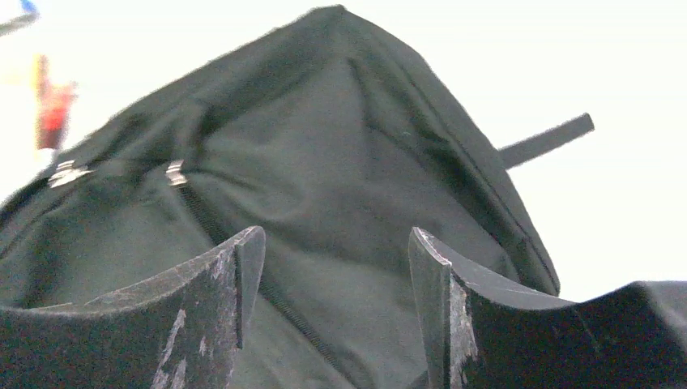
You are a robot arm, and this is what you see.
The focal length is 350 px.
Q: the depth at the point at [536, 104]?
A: 39.2 centimeters
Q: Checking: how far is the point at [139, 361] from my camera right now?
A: 6.3 centimeters
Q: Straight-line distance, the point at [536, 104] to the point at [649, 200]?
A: 18.9 centimeters
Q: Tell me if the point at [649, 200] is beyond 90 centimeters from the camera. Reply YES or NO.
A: NO
